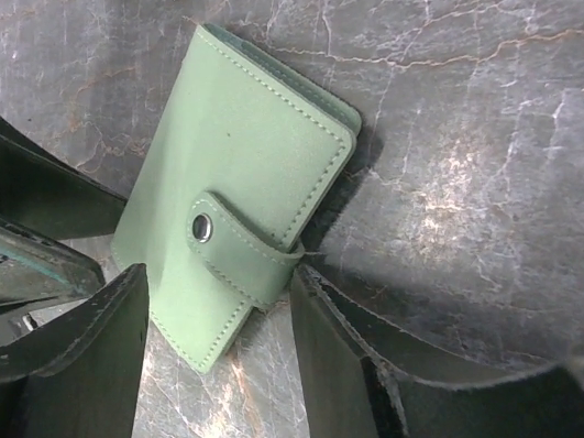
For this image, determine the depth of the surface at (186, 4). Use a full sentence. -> The range from the camera to the surface at (186, 4) is 0.189 m.
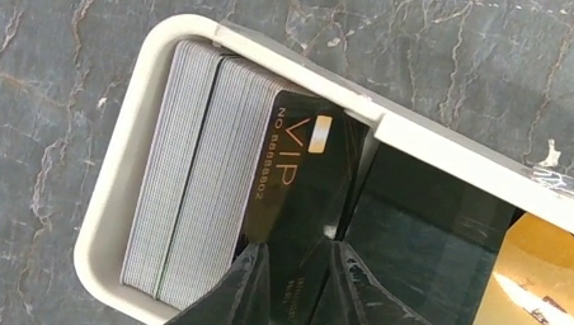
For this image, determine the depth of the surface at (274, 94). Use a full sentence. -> The range from the camera to the surface at (274, 94) is 0.160 m.
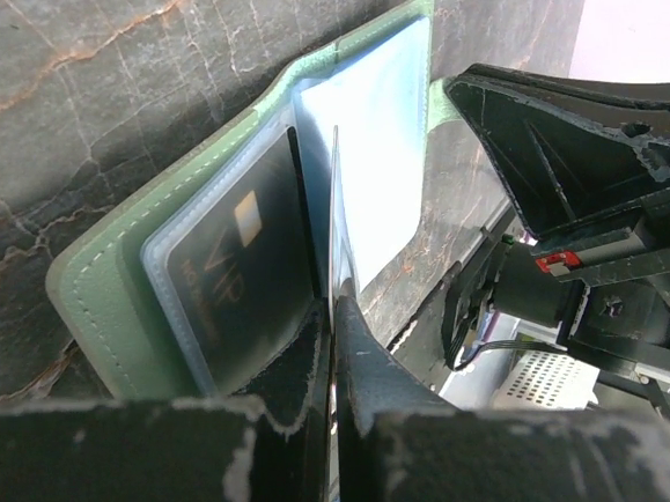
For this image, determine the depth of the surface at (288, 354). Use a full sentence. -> The range from the camera to the surface at (288, 354) is 0.100 m.
